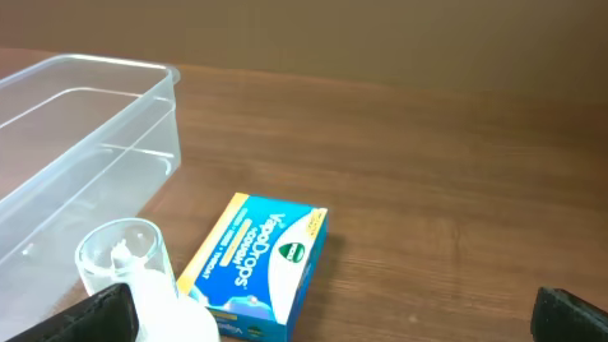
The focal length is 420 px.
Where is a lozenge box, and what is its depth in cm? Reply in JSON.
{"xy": [251, 268], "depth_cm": 28.3}
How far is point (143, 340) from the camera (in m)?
0.162
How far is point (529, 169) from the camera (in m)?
0.459
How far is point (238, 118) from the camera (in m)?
0.515
